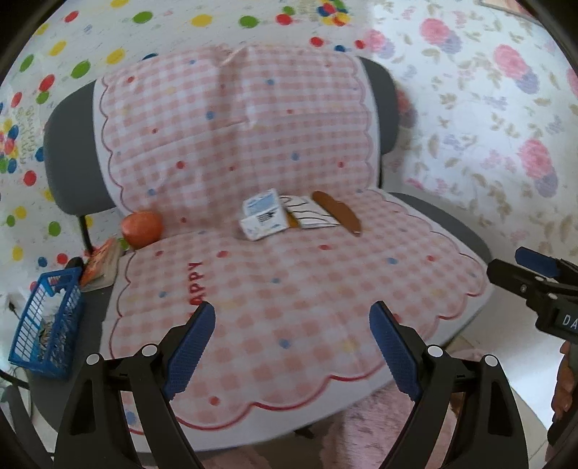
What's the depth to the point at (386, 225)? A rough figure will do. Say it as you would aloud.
thirty-eight centimetres
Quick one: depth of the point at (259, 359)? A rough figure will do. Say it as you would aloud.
eighteen centimetres
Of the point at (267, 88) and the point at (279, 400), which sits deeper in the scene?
the point at (267, 88)
